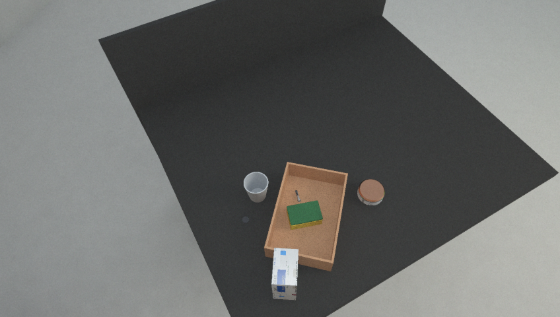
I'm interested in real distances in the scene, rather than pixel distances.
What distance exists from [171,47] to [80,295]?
4.157ft

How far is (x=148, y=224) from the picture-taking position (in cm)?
198.6

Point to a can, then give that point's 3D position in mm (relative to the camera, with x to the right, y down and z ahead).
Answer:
(370, 192), at (293, 110, 1222)

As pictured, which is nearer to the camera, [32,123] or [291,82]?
[291,82]

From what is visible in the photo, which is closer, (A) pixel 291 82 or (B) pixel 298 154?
(B) pixel 298 154

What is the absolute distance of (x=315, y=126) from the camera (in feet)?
4.65

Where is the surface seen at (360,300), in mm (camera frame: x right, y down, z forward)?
(377, 660, 1762)

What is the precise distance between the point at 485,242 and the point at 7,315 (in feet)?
7.61

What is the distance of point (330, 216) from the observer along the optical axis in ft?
3.98

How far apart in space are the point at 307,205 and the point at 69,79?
2.17 meters

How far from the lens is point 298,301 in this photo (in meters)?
1.07

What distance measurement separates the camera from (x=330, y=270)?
1113 millimetres

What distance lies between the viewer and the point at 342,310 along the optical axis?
1739mm

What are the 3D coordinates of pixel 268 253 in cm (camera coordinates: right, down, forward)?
(-3.4, 28.0, 111.6)

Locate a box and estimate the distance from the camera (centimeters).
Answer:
[284,273], 96.4 centimeters

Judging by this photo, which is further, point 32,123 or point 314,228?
point 32,123

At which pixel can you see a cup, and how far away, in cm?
(256, 185), 126.3 cm

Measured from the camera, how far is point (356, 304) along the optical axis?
175.1 centimetres

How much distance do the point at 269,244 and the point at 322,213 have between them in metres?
0.20

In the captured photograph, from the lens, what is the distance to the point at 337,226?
1.12 m

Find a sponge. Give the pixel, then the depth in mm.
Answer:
(304,214), 1173 mm
